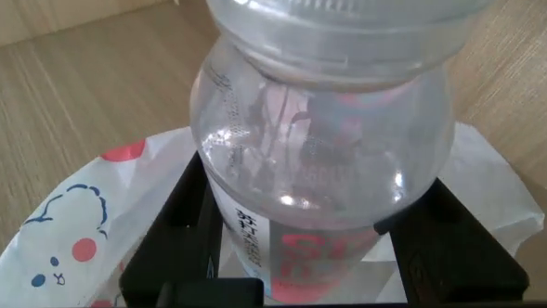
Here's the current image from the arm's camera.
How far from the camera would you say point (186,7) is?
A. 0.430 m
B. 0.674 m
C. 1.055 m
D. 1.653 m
A. 0.430 m
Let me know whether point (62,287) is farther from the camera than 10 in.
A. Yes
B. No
B. No
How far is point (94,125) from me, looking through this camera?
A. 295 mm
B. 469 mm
A. 295 mm
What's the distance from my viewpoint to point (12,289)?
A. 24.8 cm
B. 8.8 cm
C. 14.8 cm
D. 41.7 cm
C. 14.8 cm
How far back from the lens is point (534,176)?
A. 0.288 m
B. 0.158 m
A. 0.288 m
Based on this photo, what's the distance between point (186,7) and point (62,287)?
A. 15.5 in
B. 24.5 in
A. 15.5 in
